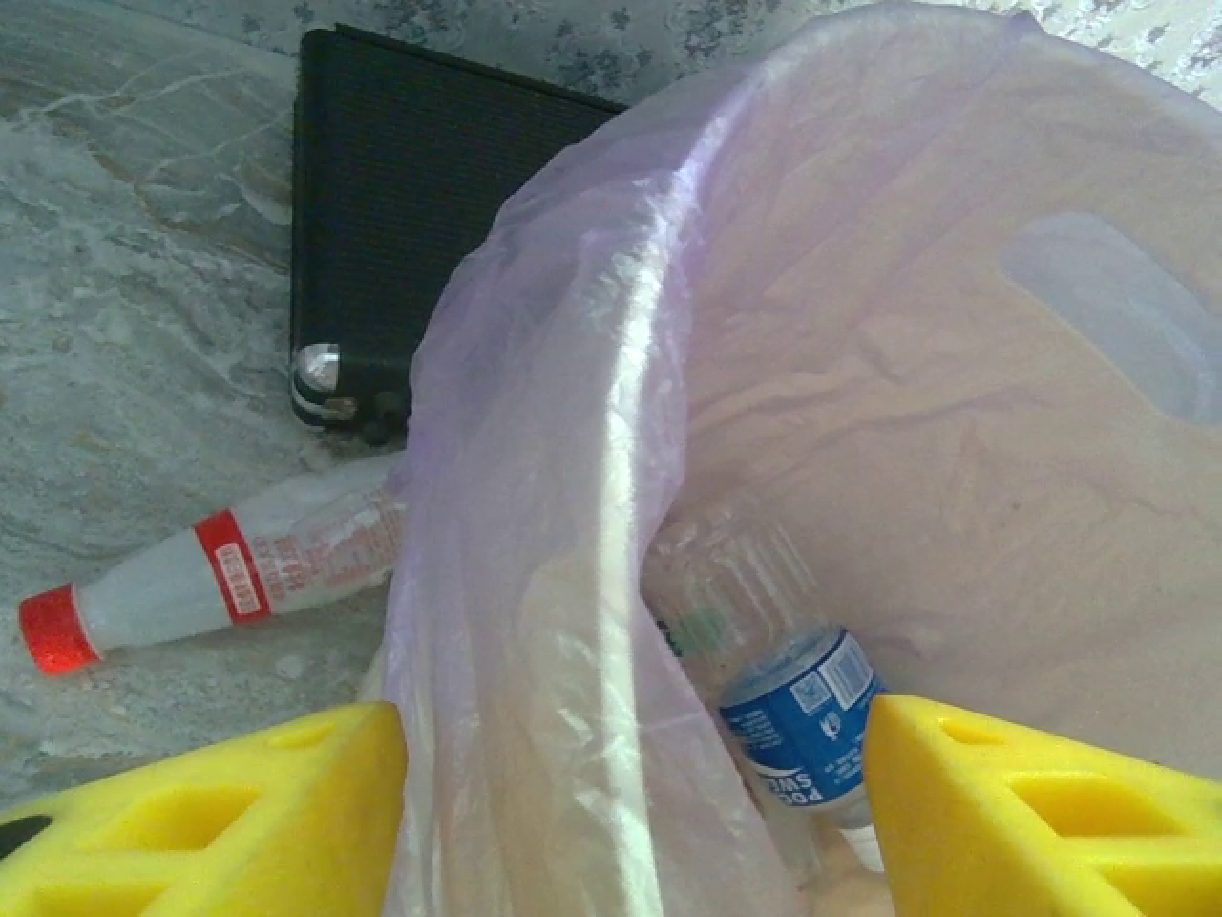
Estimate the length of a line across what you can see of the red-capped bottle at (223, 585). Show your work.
Real size ≈ 4.2 cm
Opposite edges: (205, 520), (234, 623)
Apparent size = √((234 - 205)² + (623 - 520)²) = 107 px
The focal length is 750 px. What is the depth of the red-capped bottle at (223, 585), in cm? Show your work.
Depth = focal length × real size / apparent size = 750 × 4.2 / 107 = 29.4 cm
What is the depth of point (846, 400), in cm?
26.5
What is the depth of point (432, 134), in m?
0.376
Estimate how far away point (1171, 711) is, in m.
0.233
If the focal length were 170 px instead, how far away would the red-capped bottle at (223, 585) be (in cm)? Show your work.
Depth = focal length × real size / apparent size = 170 × 4.2 / 107 = 6.7 cm
